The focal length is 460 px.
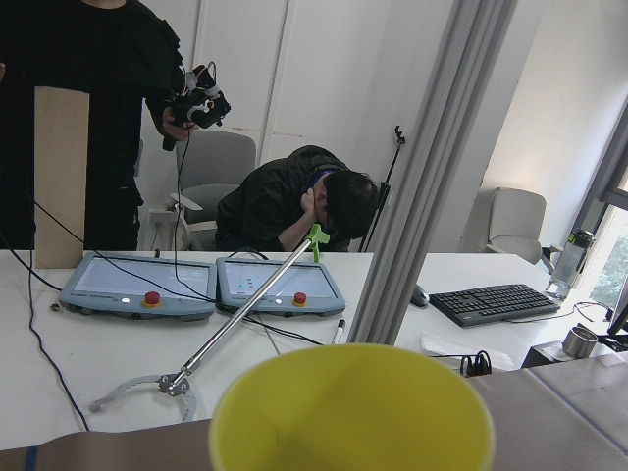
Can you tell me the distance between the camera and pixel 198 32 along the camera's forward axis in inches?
84.34

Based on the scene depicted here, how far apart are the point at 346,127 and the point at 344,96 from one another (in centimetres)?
17.8

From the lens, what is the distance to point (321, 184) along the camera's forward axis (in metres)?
1.62

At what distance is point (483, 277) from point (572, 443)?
0.88 m

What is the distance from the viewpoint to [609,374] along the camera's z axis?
2.983ft

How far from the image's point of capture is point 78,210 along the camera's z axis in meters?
1.00

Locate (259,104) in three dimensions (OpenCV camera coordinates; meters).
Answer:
(-0.292, -0.711, 2.429)

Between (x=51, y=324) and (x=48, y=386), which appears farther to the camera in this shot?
(x=51, y=324)

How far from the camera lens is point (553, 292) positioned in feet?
4.87

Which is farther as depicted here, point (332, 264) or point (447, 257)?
point (447, 257)

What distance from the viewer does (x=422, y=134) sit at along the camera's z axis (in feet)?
1.69

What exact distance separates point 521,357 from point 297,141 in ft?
6.00

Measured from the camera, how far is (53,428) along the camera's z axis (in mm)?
649

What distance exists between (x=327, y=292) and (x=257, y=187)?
0.69 metres

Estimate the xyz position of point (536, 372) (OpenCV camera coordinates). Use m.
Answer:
(0.416, 0.252, 0.856)

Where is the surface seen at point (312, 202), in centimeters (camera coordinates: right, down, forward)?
(-0.7, -12.8, 164.3)

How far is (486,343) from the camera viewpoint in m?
1.13

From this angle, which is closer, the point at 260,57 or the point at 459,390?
the point at 459,390

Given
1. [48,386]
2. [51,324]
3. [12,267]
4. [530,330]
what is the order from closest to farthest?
[48,386] < [51,324] < [12,267] < [530,330]

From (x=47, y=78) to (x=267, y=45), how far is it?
1609mm

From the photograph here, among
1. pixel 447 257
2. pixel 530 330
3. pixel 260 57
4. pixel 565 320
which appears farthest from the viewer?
pixel 260 57

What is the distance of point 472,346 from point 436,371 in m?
0.99

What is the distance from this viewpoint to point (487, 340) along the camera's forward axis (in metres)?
1.15
